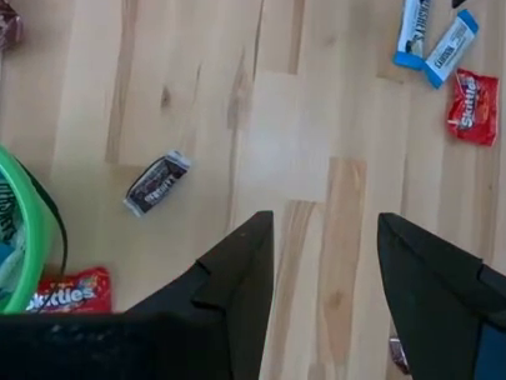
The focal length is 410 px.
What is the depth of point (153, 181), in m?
0.372
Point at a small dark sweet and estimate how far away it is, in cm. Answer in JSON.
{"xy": [156, 184], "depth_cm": 37.0}
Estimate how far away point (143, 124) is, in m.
0.385
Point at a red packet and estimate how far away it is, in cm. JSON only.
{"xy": [69, 296], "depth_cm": 35.5}
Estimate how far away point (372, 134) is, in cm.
43.8
